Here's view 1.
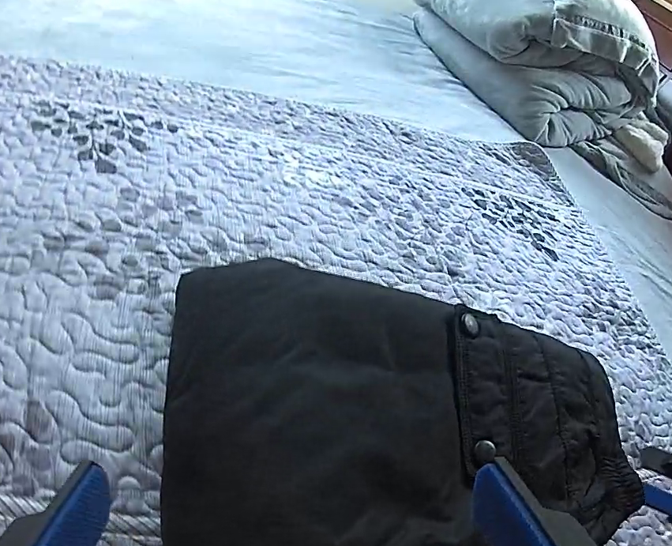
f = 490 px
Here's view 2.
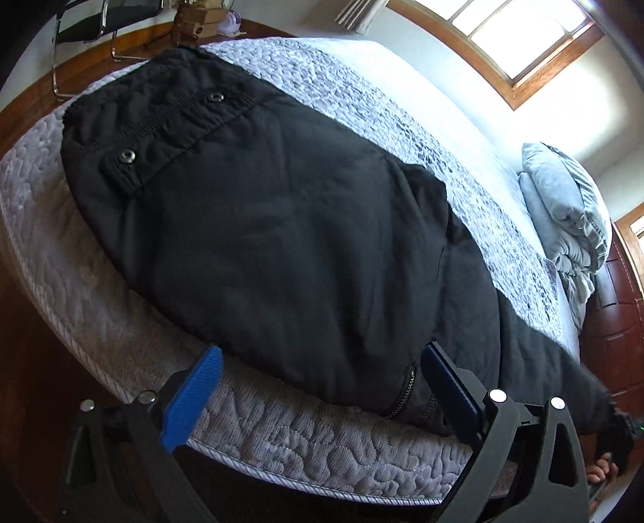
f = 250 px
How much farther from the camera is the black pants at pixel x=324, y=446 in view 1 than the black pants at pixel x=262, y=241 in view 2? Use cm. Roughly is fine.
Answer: 10 centimeters
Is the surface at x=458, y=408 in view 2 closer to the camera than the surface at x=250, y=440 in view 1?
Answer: yes
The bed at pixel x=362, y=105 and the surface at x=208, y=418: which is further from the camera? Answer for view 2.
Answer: the bed at pixel x=362, y=105
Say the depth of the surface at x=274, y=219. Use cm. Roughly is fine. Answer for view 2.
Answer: approx. 15 centimeters
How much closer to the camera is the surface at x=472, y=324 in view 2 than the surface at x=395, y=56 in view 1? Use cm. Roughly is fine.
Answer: 92 centimeters
